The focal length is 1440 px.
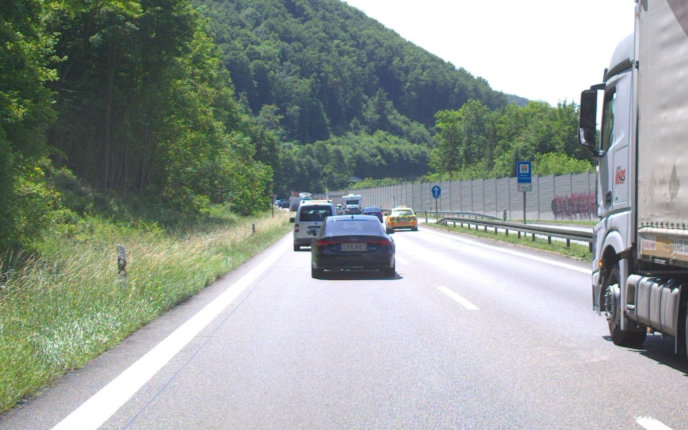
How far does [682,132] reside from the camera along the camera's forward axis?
13.4 meters

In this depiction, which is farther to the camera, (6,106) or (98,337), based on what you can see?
(6,106)

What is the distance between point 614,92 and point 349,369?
490 centimetres

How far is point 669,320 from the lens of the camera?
544 inches

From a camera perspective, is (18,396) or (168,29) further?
(168,29)

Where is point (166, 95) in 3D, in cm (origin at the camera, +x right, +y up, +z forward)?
(-981, 656, 7963)

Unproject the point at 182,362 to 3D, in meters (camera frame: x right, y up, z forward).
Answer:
(-1.62, -1.47, 14.46)

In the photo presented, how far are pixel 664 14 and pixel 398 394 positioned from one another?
17.4 ft

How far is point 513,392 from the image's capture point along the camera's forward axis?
40.0ft

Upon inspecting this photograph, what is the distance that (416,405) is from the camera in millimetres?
11141

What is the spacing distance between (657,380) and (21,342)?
225 inches

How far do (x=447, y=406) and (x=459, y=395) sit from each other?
0.58m

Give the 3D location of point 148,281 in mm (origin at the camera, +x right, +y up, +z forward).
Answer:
(-3028, -1024, 22352)

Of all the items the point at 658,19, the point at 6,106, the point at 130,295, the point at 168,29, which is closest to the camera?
the point at 658,19

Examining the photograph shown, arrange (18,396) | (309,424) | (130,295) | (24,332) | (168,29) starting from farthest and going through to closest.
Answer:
(168,29)
(130,295)
(24,332)
(18,396)
(309,424)

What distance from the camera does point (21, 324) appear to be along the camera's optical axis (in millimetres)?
14239

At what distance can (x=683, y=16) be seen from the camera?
1343 cm

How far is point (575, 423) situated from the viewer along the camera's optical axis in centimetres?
1034

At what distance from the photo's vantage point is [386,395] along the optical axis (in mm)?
11839

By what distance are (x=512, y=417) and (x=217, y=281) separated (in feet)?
62.3

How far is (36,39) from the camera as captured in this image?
28.7m

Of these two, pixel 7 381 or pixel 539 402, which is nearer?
pixel 7 381

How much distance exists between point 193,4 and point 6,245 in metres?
49.9
